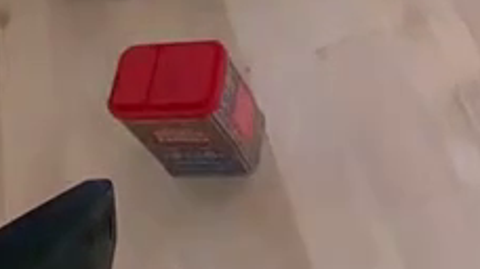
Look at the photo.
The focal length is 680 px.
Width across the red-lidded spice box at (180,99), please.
About 85mm

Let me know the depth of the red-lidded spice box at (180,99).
About 362mm

